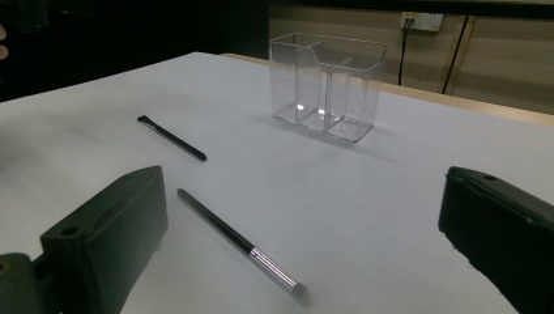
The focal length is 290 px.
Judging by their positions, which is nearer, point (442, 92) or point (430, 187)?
point (430, 187)

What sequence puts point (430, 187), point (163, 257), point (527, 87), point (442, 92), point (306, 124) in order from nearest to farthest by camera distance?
point (163, 257) → point (430, 187) → point (306, 124) → point (527, 87) → point (442, 92)

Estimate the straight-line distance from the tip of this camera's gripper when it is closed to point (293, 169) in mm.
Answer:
179

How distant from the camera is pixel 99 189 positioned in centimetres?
27.1

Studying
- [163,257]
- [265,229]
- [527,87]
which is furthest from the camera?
[527,87]

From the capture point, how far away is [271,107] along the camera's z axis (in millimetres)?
420

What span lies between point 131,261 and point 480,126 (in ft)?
1.377

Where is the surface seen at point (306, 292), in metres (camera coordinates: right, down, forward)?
(0.019, 0.087, 0.181)

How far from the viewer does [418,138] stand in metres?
0.338

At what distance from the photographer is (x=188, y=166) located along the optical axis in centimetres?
30.0

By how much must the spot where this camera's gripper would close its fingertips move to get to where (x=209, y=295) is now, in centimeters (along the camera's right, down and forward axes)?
(-5.1, 8.2, 6.8)

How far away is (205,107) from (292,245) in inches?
11.03

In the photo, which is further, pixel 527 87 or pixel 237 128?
pixel 527 87

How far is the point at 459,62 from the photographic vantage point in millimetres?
1275

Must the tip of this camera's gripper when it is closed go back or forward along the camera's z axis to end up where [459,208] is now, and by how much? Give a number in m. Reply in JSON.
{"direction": "back", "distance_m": 0.037}

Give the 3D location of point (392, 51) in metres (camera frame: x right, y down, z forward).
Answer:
(0.583, -0.523, 1.417)

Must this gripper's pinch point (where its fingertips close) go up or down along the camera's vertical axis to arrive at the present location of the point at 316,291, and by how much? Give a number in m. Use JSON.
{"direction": "down", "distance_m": 0.080}

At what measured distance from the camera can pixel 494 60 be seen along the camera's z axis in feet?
3.929

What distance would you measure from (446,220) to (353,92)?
238 millimetres

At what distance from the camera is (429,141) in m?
0.330

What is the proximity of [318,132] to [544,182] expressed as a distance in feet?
0.737

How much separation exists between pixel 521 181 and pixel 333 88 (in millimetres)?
201

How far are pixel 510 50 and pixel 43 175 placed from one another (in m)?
1.541

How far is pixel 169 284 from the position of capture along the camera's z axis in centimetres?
18.7

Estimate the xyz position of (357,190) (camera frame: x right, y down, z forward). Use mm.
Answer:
(75, 32, 262)

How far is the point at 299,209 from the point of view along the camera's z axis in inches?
9.54

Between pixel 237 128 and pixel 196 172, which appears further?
pixel 237 128
